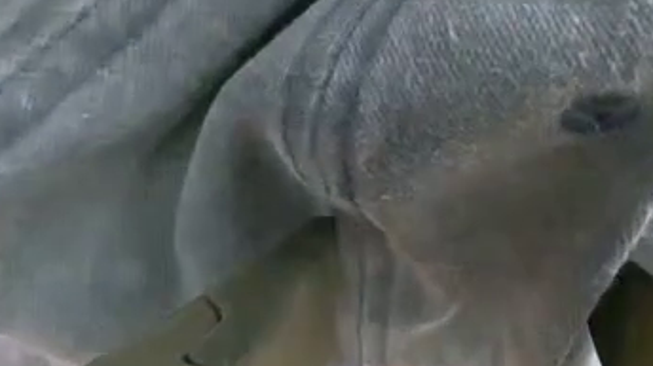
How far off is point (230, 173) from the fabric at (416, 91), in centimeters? approximately 3.3cm
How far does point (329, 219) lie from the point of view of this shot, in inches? approximately 3.9in
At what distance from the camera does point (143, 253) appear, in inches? approximately 4.3in
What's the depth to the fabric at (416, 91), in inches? approximately 3.0in
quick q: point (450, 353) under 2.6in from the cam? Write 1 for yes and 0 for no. 0
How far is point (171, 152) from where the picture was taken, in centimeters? approximately 10.4cm
